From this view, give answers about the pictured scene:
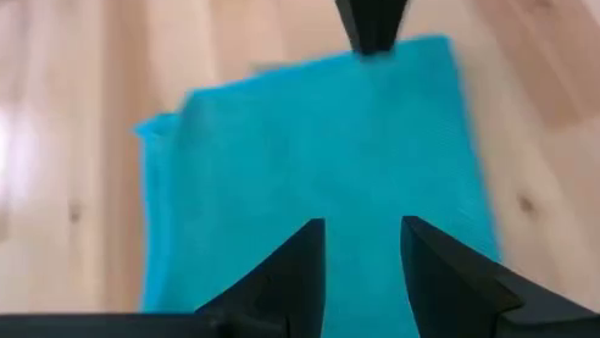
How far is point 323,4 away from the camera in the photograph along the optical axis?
0.705ft

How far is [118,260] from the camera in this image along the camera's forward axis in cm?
21.2

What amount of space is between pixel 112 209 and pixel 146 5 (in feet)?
0.47

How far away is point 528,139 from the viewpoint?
0.15 m

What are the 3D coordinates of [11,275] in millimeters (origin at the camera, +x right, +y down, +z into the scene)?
(-167, 62, 239)

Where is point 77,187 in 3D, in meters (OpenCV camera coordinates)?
(-0.131, 0.011, 0.241)

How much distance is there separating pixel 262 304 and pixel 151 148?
0.18m

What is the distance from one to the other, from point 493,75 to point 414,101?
0.04m

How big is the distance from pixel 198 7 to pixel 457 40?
16.2 cm

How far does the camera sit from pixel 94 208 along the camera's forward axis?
0.23 metres

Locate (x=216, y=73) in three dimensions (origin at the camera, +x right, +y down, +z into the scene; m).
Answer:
(-0.047, -0.054, 0.228)

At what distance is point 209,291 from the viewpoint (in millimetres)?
184

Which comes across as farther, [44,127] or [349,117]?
[44,127]

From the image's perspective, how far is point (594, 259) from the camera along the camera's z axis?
0.433 feet

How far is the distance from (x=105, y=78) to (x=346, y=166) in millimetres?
181

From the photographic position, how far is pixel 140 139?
0.764 feet

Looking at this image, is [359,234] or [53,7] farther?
[53,7]

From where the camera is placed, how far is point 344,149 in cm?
18.0

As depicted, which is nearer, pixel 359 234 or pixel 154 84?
pixel 359 234

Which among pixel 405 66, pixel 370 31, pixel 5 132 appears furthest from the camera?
pixel 5 132

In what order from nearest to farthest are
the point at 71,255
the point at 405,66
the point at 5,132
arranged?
the point at 405,66, the point at 71,255, the point at 5,132

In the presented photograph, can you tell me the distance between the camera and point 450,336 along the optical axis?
0.236ft

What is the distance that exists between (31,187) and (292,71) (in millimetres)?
183
